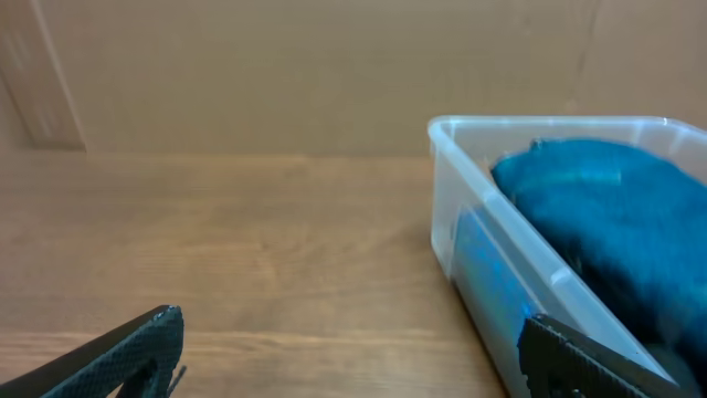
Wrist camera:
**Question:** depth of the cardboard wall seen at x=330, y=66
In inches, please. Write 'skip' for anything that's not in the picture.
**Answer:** It's roughly 22in from the lens.

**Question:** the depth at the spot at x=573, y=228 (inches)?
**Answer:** About 9in.

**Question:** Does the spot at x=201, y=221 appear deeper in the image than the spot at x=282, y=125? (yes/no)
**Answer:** No

